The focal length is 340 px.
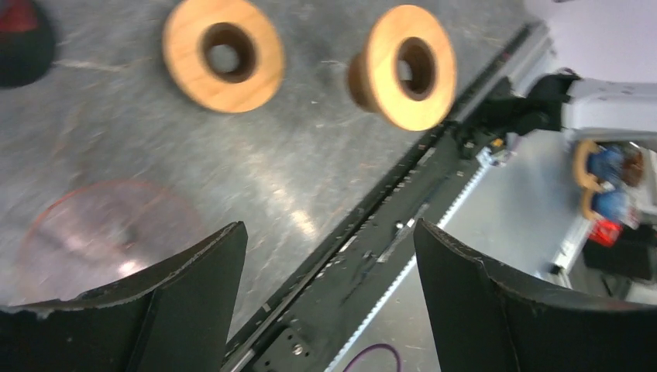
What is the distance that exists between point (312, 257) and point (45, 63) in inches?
13.35

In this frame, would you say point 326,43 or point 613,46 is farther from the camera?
point 613,46

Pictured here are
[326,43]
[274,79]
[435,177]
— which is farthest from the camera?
[435,177]

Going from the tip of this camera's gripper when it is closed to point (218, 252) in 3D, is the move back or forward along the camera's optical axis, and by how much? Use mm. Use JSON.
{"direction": "back", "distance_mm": 37}

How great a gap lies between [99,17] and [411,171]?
0.435 meters

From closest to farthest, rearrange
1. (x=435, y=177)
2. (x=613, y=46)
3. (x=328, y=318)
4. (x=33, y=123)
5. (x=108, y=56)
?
(x=33, y=123), (x=108, y=56), (x=328, y=318), (x=435, y=177), (x=613, y=46)

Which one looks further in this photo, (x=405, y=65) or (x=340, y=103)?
(x=340, y=103)

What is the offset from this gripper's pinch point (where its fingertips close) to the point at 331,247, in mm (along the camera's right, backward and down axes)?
(-2, -319, 66)

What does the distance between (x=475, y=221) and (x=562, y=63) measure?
0.460m

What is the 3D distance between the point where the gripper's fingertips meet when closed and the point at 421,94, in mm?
235

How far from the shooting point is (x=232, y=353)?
401 millimetres

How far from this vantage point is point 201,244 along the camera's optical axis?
0.113 meters

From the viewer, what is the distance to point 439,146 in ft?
1.878

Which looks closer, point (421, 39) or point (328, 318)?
point (421, 39)

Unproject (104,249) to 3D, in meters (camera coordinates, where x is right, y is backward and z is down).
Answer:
(-0.220, -0.319, 0.060)

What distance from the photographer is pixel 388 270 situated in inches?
20.59

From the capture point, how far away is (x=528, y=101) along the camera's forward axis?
53.0 cm

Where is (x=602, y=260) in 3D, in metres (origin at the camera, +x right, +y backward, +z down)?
(2.334, -2.878, 0.644)

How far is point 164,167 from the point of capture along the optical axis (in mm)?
343

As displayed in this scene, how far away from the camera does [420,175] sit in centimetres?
55.1

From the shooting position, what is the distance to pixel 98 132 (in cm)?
31.0

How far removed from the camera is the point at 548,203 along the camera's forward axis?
0.807 meters

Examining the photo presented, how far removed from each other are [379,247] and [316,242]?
111 mm

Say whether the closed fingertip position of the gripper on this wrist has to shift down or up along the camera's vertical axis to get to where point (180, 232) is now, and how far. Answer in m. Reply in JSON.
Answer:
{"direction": "down", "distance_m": 0.030}

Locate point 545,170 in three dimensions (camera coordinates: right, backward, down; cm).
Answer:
(50.0, -78.6, -3.9)

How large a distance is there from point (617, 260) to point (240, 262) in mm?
3615

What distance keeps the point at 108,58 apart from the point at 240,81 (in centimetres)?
12.0
